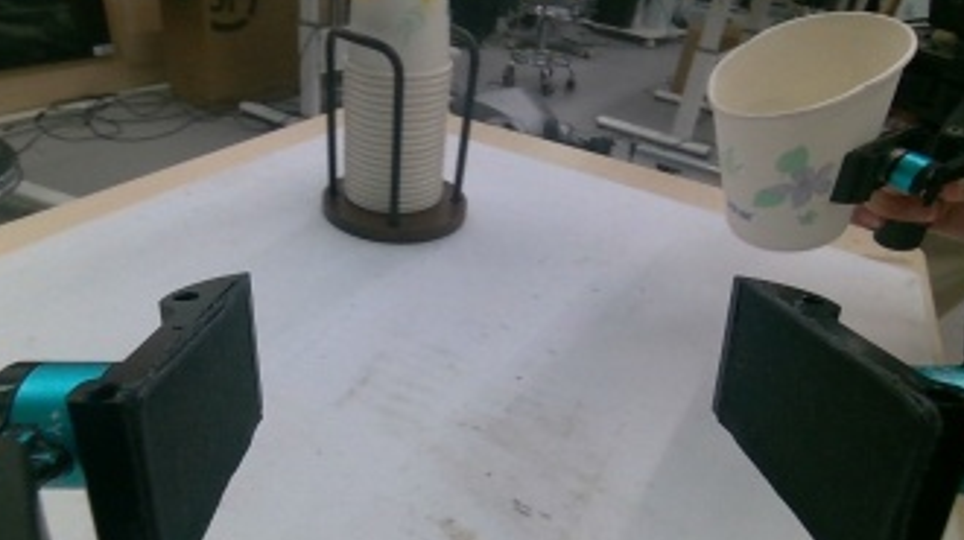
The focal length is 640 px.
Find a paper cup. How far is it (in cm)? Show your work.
Position in the image: (804, 83)
Edges: (709, 86), (858, 145)
Span in pixels = sqrt((858 - 709)^2 + (145 - 86)^2) = 160 px
True span ≈ 6.4 cm
Distance = focal length * true span / span in pixels = 640 * 6.4 / 160 = 25.6 cm
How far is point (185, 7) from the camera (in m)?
2.416
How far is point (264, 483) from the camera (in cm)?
25.9
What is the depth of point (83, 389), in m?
0.069
